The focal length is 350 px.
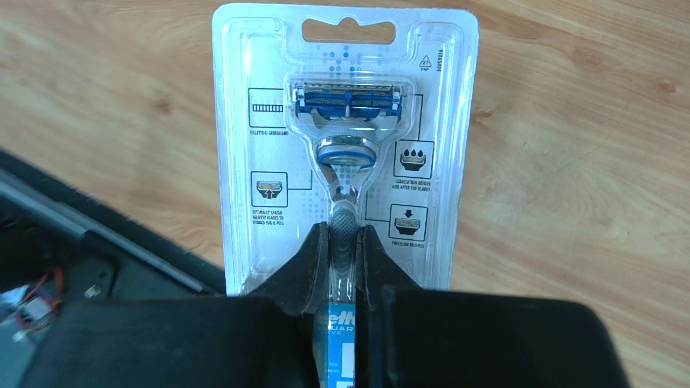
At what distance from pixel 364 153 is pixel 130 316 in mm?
106

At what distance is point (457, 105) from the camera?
133mm

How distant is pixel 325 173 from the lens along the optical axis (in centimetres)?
13.8

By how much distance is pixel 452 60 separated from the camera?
13.0 centimetres

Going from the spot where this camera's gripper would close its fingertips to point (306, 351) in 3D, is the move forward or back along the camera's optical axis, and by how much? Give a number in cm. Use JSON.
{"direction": "back", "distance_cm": 7.9}

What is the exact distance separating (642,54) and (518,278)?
0.164 metres

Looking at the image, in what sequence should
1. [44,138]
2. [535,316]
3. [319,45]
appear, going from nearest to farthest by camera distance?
[535,316] → [319,45] → [44,138]

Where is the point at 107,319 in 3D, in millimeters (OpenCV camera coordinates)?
(-22, 12, 33)

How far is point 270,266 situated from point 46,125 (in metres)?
0.342

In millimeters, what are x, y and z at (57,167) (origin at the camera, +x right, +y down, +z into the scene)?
(-289, -26, 351)

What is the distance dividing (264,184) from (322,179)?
0.028 metres

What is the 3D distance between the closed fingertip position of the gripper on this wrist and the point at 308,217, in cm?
1.5

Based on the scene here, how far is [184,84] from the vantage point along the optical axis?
301 mm

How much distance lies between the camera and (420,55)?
0.131 m

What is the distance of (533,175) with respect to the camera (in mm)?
239

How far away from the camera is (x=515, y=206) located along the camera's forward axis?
24.5 cm

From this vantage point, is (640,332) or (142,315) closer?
(142,315)

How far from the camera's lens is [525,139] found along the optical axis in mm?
238

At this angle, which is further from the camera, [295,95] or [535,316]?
[295,95]

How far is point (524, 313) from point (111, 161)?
1.263ft

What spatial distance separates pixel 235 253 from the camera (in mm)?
159

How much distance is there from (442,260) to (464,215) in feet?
0.397

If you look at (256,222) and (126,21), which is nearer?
(256,222)

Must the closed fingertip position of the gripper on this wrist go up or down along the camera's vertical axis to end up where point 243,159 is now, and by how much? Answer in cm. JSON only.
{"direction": "up", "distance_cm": 3.2}

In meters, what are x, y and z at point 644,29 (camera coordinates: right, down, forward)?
(0.187, -0.101, 0.213)

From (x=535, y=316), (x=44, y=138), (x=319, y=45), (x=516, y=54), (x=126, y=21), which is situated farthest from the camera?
(x=44, y=138)

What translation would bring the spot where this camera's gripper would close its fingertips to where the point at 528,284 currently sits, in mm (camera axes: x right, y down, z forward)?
(136, 49, 100)
